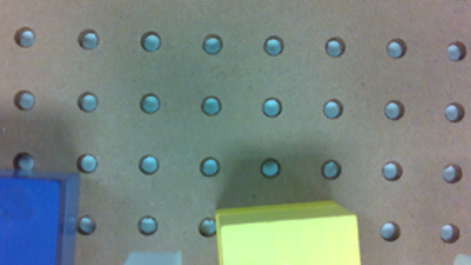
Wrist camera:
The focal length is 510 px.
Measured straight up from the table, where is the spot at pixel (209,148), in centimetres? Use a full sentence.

Measured up from the table, the spot at pixel (209,148) is at 0.0 cm.

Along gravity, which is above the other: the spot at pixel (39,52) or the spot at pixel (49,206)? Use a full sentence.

Of the spot at pixel (39,52) and the spot at pixel (49,206), the spot at pixel (49,206) is higher.

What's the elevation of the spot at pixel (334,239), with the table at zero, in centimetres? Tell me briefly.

The spot at pixel (334,239) is 3.1 cm above the table.

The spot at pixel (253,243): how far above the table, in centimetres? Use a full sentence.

Measured up from the table, the spot at pixel (253,243) is at 3.1 cm.

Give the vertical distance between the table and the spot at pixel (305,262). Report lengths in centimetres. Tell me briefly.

The spot at pixel (305,262) is 3.1 cm above the table.

